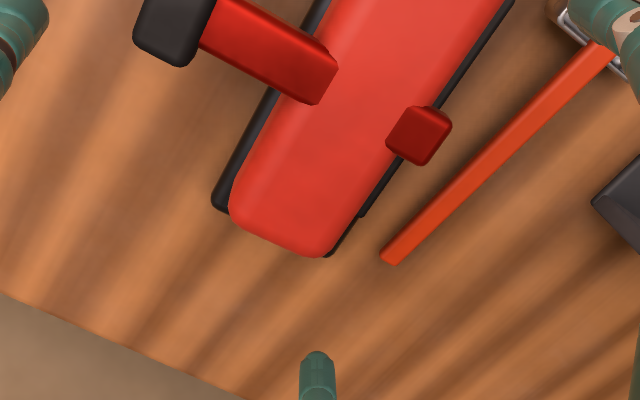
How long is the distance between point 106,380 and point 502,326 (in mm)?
317

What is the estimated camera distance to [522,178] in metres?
0.29

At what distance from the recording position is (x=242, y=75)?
10.37 inches

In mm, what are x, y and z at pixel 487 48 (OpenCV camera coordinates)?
(84, -76, 259)

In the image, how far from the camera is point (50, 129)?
10.85 inches

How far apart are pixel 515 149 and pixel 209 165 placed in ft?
0.54

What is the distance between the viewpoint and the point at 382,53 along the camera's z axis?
0.637 feet

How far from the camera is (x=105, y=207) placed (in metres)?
0.30

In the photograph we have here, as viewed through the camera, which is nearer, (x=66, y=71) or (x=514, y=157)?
(x=66, y=71)

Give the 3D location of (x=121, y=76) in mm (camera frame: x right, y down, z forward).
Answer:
(-101, -63, 263)

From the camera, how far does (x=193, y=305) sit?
0.34 meters

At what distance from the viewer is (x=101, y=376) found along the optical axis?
16.88 inches

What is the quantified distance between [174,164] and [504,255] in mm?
205

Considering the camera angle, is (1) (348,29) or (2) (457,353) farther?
(2) (457,353)

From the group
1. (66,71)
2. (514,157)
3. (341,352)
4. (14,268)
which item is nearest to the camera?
(66,71)

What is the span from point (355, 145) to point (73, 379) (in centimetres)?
33.5

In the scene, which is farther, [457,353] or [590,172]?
[457,353]

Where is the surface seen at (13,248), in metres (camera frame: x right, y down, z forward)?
(-0.185, 0.029, 0.311)

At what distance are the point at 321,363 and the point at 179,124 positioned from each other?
14.5cm

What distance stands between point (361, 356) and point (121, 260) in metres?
0.17

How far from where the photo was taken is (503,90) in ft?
0.89

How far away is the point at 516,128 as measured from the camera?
258mm

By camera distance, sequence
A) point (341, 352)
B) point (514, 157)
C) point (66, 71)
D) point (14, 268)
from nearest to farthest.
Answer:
point (66, 71) → point (514, 157) → point (14, 268) → point (341, 352)
